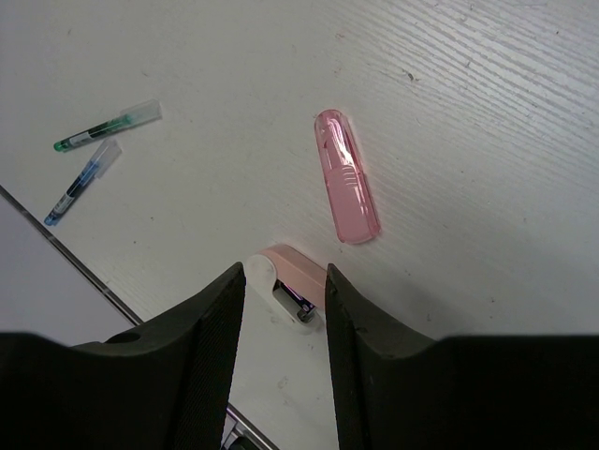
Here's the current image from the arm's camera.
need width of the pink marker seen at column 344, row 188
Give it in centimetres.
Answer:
~2.5cm
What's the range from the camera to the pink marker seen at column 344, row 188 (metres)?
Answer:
~0.229m
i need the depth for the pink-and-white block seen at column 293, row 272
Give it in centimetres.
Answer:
~24.2cm
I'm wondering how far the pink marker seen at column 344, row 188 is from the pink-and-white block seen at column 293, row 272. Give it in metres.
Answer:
~0.064m
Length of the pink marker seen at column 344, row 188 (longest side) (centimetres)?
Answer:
~8.6cm
